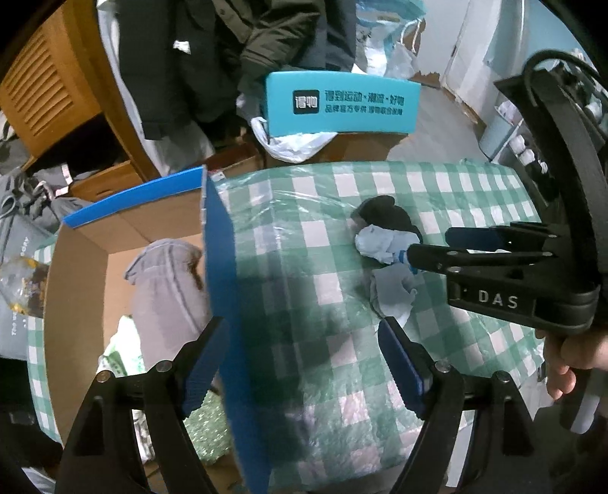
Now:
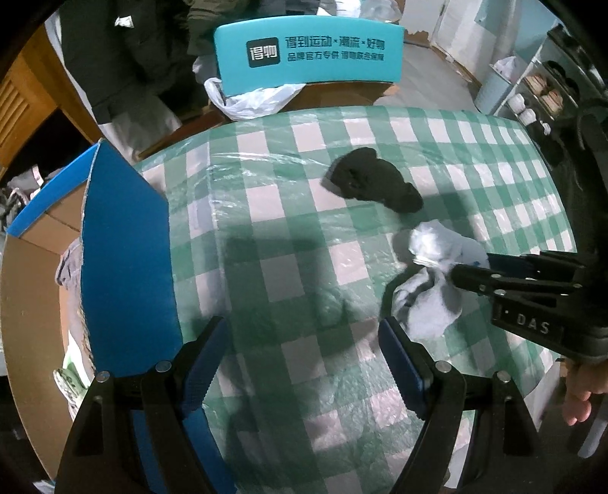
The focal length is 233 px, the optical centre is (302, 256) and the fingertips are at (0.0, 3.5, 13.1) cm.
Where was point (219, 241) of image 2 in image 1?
[282, 259]
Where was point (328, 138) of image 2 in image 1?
[360, 187]
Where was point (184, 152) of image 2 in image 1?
[247, 184]
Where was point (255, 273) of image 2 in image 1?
[309, 284]
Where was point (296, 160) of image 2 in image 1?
[337, 203]
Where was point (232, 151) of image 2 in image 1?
[289, 190]
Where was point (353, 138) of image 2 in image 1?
[379, 188]
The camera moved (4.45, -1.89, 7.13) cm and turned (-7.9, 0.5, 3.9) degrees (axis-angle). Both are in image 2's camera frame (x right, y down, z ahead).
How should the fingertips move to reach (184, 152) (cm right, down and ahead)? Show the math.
Same point in image 1: (247, 184)
Lens distortion: too large to triangulate
Depth by eye ≈ 21.4 cm
Right of the camera ≈ -13.0 cm
Down from the camera ≈ -11.4 cm
Offset = (right, down, depth) − fingertips = (-13.0, -11.4, 21.4) − (0.0, 3.5, 13.1) = (-13.0, -14.9, 8.3) cm
Between the fingers? no
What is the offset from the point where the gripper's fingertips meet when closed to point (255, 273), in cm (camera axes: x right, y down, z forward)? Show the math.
Same point in image 1: (309, 284)
Lens distortion: small
Without the rotation = (309, 284) rotated by (7.9, -0.5, -3.9) degrees = (308, 251)
Shift in x = 308 − 255 = 53 px
Pixels from centre = 308 − 302 = 6 px
Depth = (focal length × move right − pixels from centre × move ahead) / shift = (233 × 4.45 − 6 × 7.13) / 53 = (1036.85 − 42.78) / 53 = 994.07 / 53 = 18.8 cm
Right of the camera = (x − centre x) × depth / focal length = (255 − 302) × 18.8 / 233 = -3.8 cm
Down from the camera = (y − centre y) × depth / focal length = (273 − 256) × 18.8 / 233 = 1.4 cm
Offset = (right, down, depth) − fingertips = (-3.8, 1.4, 18.8) − (0.0, 3.5, 13.1) = (-3.8, -2.1, 5.7) cm
Between the fingers? no
